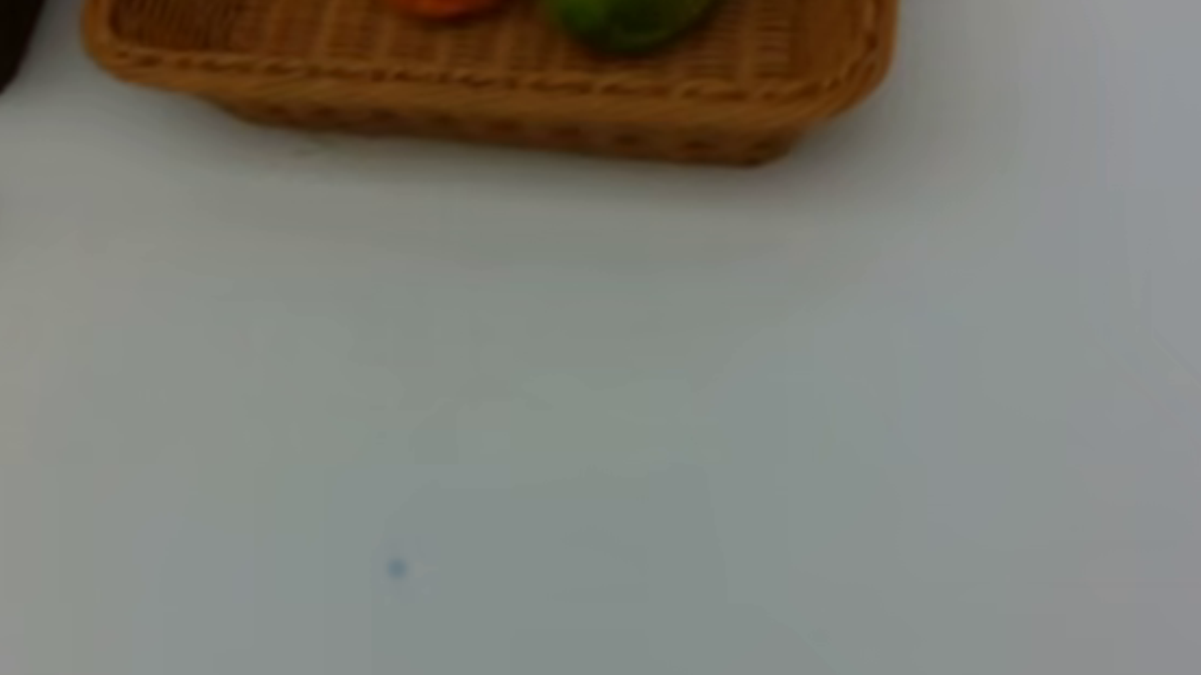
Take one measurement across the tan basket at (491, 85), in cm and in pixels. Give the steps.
Physical size ≈ 28.3 cm
Edges: (83, 36), (893, 36)
Size in the image = 893 − 83 = 810 px
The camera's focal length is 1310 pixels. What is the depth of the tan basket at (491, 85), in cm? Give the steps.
Depth = focal length × physical size ÷ size in the image = 1310 × 28.3 ÷ 810 = 45.8 cm
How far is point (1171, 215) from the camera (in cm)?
47.3
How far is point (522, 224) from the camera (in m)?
0.50
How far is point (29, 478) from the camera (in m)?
0.47
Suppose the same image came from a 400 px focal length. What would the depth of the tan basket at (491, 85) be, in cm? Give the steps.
Depth = focal length × physical size ÷ size in the image = 400 × 28.3 ÷ 810 = 14.0 cm
